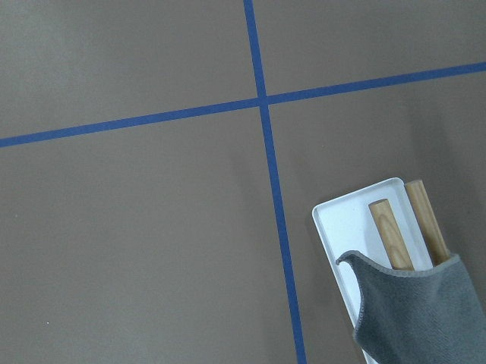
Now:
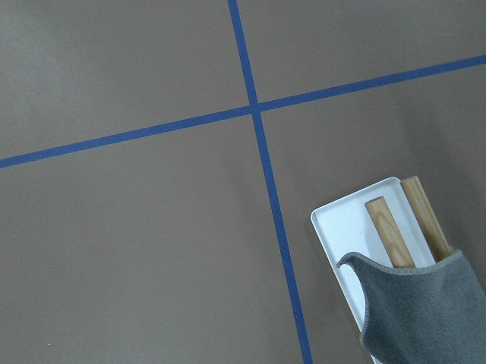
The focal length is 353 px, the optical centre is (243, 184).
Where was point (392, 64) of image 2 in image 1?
[403, 64]
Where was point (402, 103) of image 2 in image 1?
[410, 104]
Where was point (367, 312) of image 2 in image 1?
[362, 309]
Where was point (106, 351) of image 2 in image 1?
[103, 333]
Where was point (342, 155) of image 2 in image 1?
[346, 153]
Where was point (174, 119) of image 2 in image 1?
[181, 107]
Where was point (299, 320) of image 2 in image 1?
[294, 312]
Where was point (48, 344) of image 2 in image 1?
[47, 323]
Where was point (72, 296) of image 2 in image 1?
[72, 277]
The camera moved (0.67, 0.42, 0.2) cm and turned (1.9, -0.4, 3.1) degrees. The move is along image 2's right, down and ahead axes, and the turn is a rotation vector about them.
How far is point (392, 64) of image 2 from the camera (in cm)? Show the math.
Same point in image 1: (403, 64)
Lens distortion: small
With the camera's turn undone = (403, 64) rotated by (-1.9, 0.4, -3.1) degrees = (398, 68)
Shift in x = 398 - 392 = 6 px, too small to triangulate
Depth by eye ≈ 39.6 cm
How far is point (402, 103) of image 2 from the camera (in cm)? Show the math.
Same point in image 1: (410, 104)
Lens distortion: small
With the camera's turn undone = (410, 104) rotated by (-1.9, 0.4, -3.1) degrees = (408, 107)
Shift in x = 408 - 402 = 6 px, too small to triangulate
Depth by eye ≈ 39.3 cm
